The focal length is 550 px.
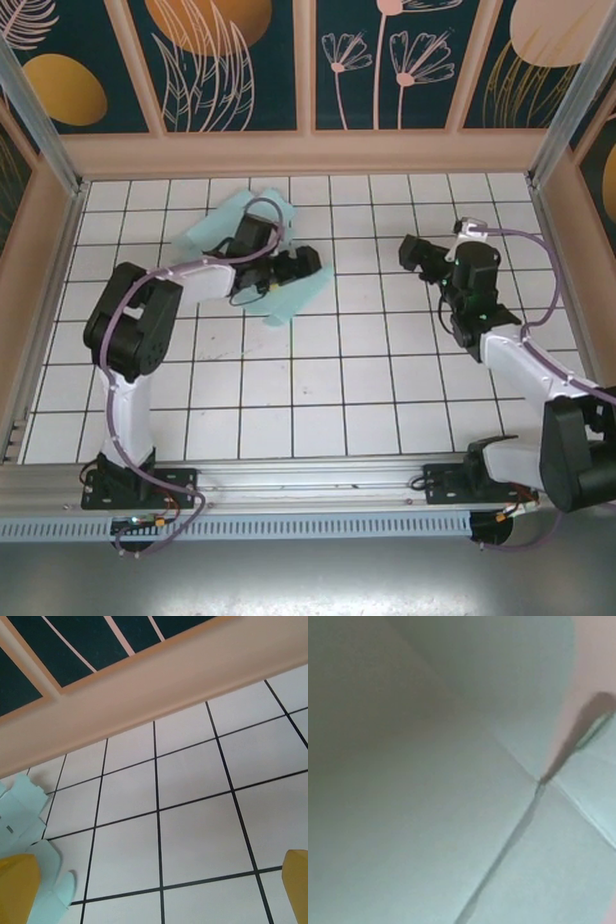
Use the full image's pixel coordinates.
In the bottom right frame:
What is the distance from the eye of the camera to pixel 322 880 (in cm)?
11.3

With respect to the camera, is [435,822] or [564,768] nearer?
[435,822]

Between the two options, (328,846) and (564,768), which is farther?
(564,768)

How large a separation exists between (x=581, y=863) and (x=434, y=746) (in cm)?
5.6

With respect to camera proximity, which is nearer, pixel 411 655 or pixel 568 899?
pixel 411 655

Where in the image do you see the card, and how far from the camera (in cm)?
[308, 745], 11.0 cm

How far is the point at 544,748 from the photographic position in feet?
0.466

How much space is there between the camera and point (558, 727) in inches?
5.68

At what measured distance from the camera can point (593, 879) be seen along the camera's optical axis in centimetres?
15.2

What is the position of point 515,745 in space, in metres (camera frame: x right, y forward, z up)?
(0.014, 0.137, 0.006)

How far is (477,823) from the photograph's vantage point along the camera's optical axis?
0.132 m

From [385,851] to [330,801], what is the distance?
1.6 cm

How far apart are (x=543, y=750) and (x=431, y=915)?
0.049 metres

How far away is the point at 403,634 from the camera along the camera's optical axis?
0.120 metres

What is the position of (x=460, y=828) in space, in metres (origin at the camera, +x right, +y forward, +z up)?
(0.000, 0.129, -0.013)

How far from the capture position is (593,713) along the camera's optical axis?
0.151m

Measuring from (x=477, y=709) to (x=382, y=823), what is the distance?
3.5 cm

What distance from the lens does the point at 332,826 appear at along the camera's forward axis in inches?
4.45
